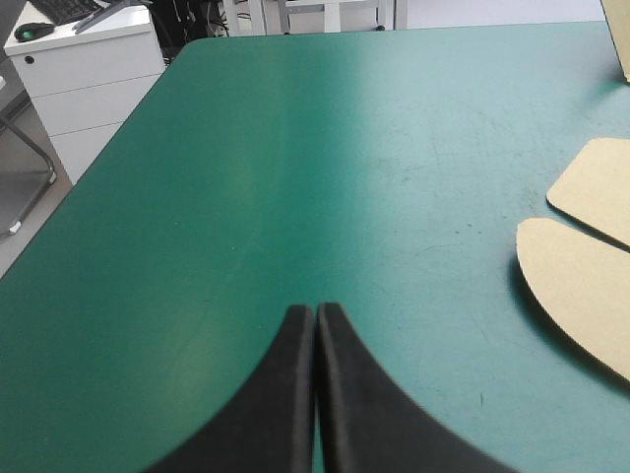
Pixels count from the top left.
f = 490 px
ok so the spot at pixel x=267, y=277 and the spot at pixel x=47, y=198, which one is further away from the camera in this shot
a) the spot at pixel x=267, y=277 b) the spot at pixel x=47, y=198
b

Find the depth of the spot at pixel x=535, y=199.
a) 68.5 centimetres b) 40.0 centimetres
b

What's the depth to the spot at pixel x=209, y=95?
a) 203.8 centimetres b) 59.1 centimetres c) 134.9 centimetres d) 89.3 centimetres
b

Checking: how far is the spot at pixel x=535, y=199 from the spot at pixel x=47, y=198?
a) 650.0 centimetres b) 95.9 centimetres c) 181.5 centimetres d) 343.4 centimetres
c

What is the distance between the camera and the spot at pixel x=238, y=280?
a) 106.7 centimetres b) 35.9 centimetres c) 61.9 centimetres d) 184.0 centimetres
b

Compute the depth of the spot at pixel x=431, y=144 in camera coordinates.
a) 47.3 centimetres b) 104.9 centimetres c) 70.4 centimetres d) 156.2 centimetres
a

